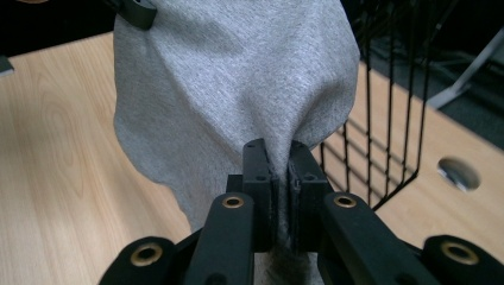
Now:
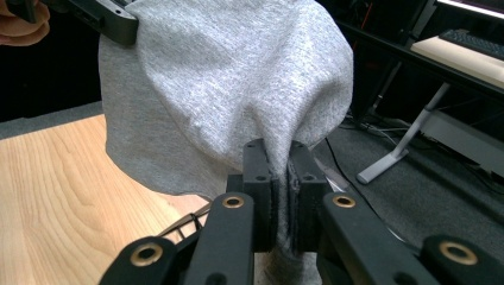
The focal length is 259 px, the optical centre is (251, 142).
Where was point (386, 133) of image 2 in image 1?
[444, 68]
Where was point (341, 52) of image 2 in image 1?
moved
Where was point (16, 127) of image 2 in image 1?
hidden
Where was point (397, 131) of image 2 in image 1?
[457, 65]
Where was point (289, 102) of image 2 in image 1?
moved
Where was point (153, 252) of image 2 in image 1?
on the gripper
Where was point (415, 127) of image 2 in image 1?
[485, 54]
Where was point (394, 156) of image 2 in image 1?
[452, 91]
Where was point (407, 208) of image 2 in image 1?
hidden
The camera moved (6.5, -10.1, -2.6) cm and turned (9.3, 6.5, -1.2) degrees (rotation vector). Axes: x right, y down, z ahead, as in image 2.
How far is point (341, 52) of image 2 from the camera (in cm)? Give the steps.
Same point in image 1: it moved, so can't triangulate
Estimated depth ≈ 12.4 cm
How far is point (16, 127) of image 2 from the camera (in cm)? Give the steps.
Same point in image 1: hidden, so can't triangulate
Estimated depth ≈ 139.6 cm
